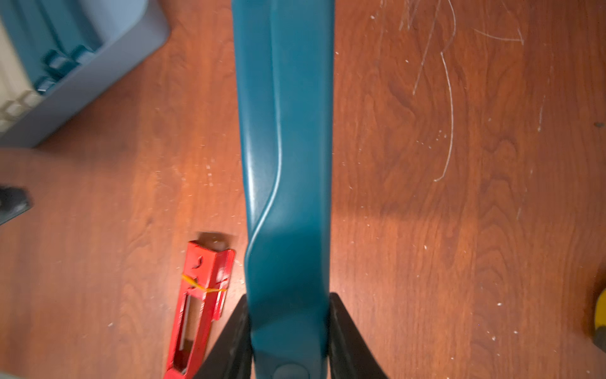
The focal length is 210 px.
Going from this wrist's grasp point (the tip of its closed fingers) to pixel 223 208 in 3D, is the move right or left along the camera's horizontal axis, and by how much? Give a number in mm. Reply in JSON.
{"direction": "left", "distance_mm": 80}

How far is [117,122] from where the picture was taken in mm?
260

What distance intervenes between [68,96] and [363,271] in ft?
1.239

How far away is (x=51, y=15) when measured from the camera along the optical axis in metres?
0.247

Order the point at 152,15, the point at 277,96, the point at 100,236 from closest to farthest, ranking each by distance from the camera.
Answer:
the point at 277,96, the point at 152,15, the point at 100,236

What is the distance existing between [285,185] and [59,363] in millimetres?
399

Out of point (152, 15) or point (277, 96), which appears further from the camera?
point (152, 15)

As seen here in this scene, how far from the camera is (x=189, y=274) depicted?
21.6 cm

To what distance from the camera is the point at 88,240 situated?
0.259 metres

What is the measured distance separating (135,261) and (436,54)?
0.388m

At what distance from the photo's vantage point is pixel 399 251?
0.207 meters

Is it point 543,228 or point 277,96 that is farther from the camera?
point 543,228

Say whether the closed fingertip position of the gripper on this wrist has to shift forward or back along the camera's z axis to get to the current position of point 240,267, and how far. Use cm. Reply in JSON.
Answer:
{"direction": "forward", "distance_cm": 13.4}

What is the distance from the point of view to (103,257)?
0.255 metres

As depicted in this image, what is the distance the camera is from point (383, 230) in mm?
210

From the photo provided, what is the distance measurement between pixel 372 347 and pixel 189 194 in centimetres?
24.2

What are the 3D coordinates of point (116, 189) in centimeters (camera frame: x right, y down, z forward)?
(-21.6, 0.2, 25.6)

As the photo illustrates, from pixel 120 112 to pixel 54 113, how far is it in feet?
0.245

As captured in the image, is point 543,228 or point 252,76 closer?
point 252,76

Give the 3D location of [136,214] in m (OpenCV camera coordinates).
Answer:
(-0.188, 0.030, 0.251)

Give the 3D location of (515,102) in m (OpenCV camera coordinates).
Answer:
(0.205, -0.074, 0.198)

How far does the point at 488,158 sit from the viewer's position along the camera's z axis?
199 millimetres

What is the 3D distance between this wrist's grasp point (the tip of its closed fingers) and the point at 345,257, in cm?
12.9

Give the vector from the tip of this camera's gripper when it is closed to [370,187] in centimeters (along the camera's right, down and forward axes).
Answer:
(7.5, -5.1, 11.8)

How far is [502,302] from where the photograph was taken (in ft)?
0.629

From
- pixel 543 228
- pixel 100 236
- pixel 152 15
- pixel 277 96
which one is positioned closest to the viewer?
pixel 277 96

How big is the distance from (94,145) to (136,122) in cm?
6.4
